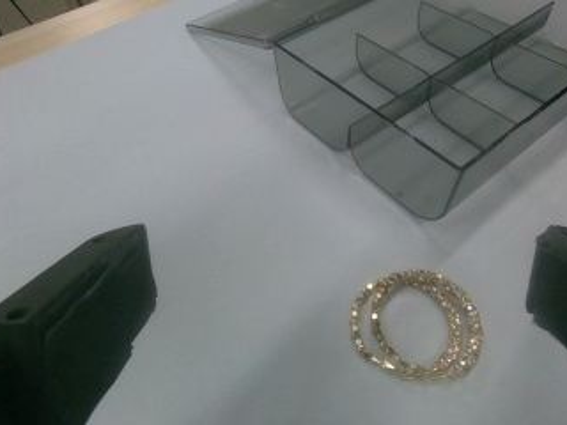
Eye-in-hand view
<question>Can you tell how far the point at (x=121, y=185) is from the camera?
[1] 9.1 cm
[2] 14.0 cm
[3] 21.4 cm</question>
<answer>[3] 21.4 cm</answer>
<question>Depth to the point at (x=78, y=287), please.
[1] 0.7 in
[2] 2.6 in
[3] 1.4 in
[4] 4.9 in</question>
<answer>[2] 2.6 in</answer>
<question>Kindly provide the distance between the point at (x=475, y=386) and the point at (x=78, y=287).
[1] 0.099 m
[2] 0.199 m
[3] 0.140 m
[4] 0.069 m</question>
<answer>[3] 0.140 m</answer>
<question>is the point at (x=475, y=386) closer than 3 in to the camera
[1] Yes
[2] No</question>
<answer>[2] No</answer>
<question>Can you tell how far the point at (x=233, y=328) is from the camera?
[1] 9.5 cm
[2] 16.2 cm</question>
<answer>[2] 16.2 cm</answer>
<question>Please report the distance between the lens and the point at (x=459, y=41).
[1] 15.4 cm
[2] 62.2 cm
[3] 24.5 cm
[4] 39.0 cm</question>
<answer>[3] 24.5 cm</answer>
